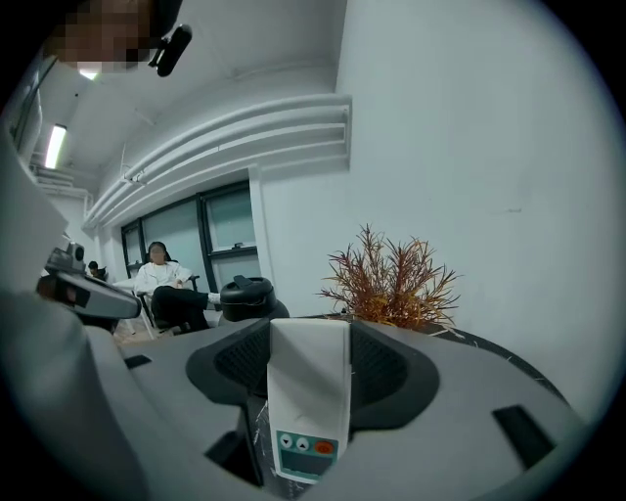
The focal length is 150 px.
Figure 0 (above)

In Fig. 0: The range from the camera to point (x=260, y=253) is 151 centimeters.
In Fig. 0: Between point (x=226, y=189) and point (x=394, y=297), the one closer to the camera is point (x=394, y=297).
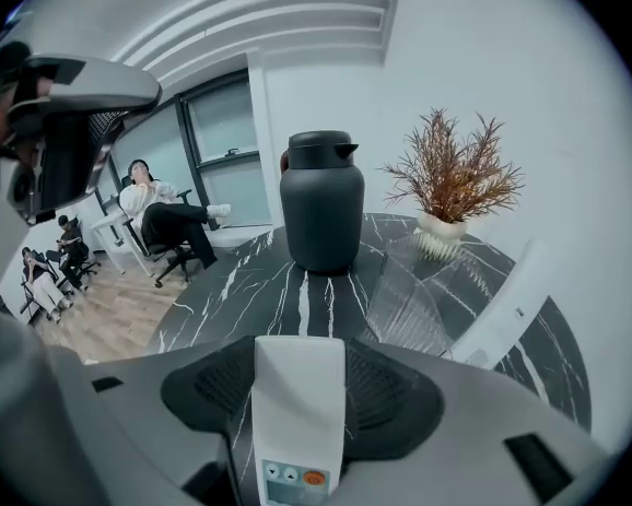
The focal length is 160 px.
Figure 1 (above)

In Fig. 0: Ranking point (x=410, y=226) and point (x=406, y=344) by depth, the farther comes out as point (x=410, y=226).
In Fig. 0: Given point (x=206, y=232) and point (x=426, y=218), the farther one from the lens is point (x=206, y=232).
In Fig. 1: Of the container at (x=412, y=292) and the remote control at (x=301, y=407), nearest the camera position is the remote control.
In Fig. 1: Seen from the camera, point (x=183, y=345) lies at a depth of 17 centimeters.
